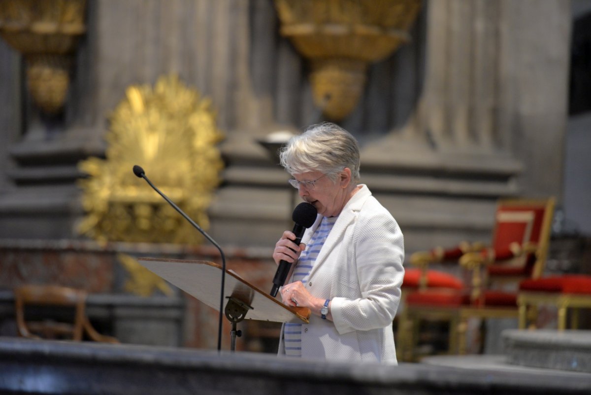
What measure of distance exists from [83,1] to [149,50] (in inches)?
30.7

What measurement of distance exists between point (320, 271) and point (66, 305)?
755cm

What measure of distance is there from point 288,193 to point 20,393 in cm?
1015

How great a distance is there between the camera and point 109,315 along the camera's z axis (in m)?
13.2

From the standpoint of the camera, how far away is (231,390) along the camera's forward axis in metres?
4.26

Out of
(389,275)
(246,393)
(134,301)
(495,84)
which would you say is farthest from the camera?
(495,84)

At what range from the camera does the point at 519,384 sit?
383cm

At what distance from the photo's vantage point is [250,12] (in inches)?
589

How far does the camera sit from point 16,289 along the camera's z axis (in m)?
12.3

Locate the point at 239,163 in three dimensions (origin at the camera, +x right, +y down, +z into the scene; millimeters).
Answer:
(-432, -259, 14789)

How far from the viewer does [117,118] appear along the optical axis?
14437 mm

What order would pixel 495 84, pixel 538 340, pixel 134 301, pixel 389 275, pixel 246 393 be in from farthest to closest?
pixel 495 84
pixel 134 301
pixel 538 340
pixel 389 275
pixel 246 393

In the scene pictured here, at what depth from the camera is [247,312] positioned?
549cm

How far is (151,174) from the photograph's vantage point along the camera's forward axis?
14.4 meters

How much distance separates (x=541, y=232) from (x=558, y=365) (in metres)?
2.78

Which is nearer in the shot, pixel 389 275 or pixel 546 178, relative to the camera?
pixel 389 275

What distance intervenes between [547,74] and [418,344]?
313 centimetres

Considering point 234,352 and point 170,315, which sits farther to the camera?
point 170,315

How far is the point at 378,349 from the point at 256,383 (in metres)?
1.28

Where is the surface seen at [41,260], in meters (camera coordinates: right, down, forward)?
(-1.86, 0.46, 13.98)

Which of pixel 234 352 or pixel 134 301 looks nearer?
pixel 234 352

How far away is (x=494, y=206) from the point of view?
15508 mm

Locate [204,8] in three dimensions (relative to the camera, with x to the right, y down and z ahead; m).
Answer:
(-0.70, -1.46, 14.80)
